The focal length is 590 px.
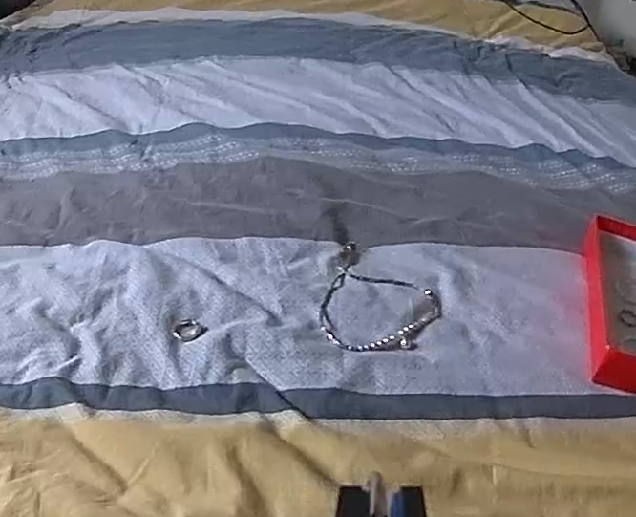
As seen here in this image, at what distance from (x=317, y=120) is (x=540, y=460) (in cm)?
54.7

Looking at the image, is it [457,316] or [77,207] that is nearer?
[457,316]

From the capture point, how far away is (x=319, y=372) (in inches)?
15.94

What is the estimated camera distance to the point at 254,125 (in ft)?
2.440

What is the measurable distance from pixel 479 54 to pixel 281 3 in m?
0.506

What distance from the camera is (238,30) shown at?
1.185 metres

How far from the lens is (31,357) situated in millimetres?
404

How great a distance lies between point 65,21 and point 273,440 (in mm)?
1314

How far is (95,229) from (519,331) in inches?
15.83

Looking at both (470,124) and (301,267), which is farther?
(470,124)

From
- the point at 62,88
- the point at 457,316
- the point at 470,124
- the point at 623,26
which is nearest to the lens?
the point at 457,316

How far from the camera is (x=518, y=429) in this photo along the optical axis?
1.219 ft

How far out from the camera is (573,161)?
733 mm

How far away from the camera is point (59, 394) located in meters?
0.378

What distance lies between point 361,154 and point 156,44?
0.638 metres

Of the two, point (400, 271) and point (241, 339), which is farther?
point (400, 271)

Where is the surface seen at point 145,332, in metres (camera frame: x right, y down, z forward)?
(-0.132, 0.053, 0.430)

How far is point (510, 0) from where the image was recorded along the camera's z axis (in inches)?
57.80

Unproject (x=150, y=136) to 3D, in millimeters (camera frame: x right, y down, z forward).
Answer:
(-215, -160, 721)

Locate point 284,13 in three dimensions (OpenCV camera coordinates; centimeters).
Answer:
(-9.1, -58.6, 131.6)

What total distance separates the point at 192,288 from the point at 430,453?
0.233 metres

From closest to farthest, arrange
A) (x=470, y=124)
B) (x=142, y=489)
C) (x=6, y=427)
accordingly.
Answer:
(x=142, y=489) < (x=6, y=427) < (x=470, y=124)

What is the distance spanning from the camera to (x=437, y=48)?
1184mm
